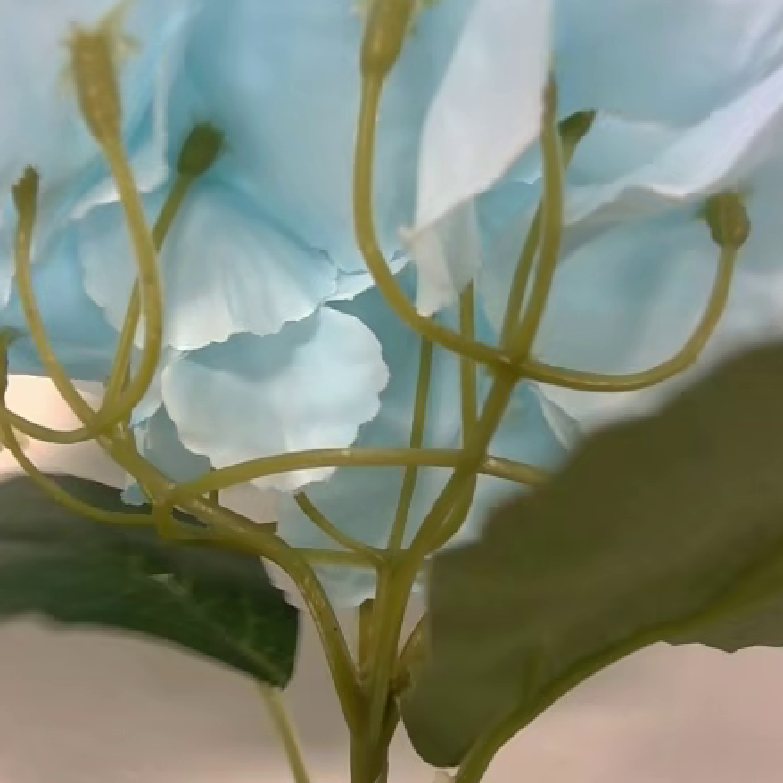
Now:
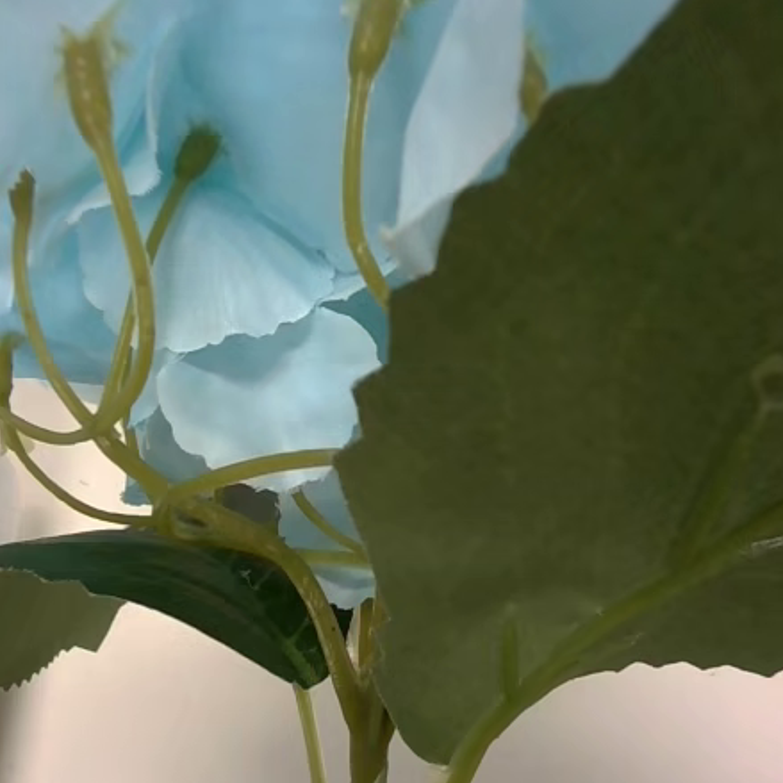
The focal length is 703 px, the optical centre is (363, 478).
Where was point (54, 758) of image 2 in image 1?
out of view
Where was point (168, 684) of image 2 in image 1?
out of view
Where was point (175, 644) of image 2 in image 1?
out of view
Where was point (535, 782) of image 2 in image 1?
out of view
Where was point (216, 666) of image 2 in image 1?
out of view
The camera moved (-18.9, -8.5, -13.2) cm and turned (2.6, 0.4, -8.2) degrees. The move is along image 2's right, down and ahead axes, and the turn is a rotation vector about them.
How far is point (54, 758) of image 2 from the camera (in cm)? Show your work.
In image 1: out of view, so can't triangulate
Estimated depth: about 26.1 cm
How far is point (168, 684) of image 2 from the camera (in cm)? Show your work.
In image 1: out of view, so can't triangulate
Estimated depth: about 26.9 cm
